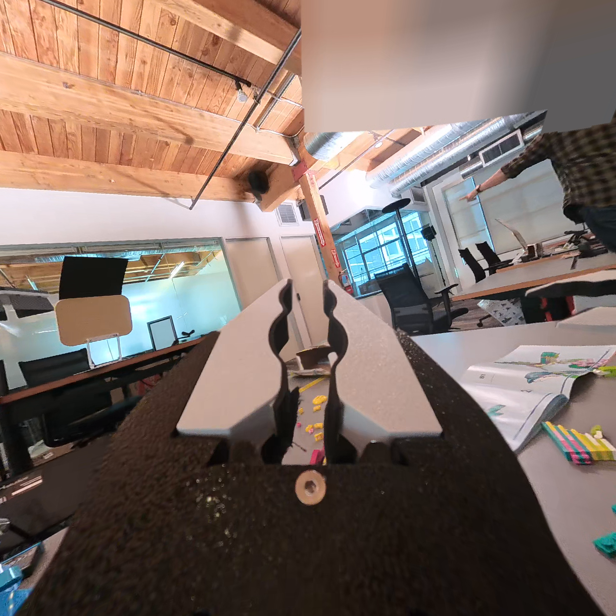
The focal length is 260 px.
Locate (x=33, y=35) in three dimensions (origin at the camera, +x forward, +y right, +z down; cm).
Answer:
(197.0, -209.0, -207.8)

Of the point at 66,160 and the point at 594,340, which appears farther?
the point at 66,160

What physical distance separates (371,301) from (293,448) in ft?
15.16

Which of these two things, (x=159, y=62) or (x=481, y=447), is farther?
(x=159, y=62)

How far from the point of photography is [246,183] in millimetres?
4799

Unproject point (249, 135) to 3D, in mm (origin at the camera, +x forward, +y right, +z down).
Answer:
(3452, -782, -2307)

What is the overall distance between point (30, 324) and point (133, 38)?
9.613 ft

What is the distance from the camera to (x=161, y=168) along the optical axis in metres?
3.81

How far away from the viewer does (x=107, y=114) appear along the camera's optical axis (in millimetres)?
2420

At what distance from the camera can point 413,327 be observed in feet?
7.71

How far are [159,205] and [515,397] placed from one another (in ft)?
15.00

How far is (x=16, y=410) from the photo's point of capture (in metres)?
1.18

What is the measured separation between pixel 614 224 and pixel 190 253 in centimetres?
443.7

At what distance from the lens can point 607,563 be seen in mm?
145

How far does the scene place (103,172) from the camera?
3.36 meters

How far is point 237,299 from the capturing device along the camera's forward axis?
4.46 meters

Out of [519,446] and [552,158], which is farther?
[552,158]
